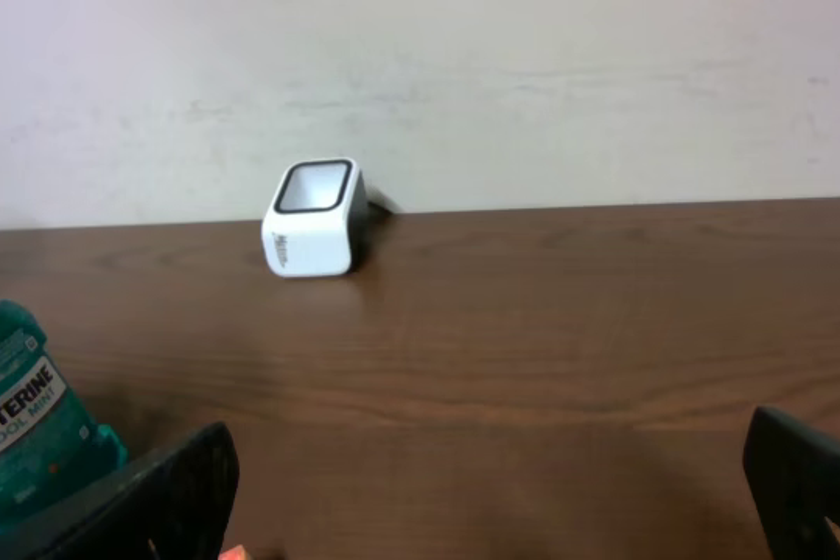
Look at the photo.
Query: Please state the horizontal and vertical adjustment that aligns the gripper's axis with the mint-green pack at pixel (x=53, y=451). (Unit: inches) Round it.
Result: Shift 9 in left and 5 in down.
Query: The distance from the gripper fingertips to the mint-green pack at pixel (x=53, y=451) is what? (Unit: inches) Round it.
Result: 11 in, roughly.
